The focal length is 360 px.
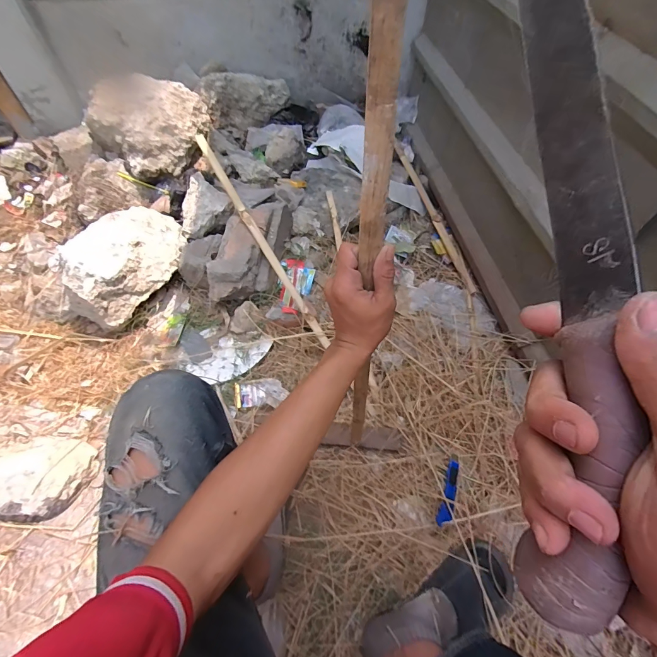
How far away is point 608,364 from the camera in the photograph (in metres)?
0.140

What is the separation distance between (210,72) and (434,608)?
5.577 ft

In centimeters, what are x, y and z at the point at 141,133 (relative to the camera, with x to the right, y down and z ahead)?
(-55.9, -58.1, 106.7)

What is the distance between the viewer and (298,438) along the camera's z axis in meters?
0.367

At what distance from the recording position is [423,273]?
1.114 m

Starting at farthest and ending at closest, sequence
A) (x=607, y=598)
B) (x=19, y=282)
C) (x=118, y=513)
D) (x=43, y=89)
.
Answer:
1. (x=43, y=89)
2. (x=19, y=282)
3. (x=118, y=513)
4. (x=607, y=598)

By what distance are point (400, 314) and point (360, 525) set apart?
53.3cm

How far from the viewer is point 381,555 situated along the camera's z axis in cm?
73.0

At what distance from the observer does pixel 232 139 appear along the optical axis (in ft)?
4.601

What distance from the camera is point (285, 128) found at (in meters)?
1.321

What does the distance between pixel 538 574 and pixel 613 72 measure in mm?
780

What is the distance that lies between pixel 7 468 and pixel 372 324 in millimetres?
877

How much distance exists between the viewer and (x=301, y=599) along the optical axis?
2.262 feet

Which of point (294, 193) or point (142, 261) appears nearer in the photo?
point (142, 261)

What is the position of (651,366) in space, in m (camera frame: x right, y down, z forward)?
(0.112, 0.013, 0.124)

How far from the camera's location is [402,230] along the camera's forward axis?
1.196 m

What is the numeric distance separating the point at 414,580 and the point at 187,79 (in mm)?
1655

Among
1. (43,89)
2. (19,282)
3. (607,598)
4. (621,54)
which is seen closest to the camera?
(607,598)

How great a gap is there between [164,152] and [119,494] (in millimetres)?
1073

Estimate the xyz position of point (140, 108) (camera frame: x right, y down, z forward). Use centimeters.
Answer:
(-55.2, -64.5, 104.7)

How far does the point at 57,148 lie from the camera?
51.30 inches

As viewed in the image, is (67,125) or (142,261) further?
(67,125)

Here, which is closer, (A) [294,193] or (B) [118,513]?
(B) [118,513]
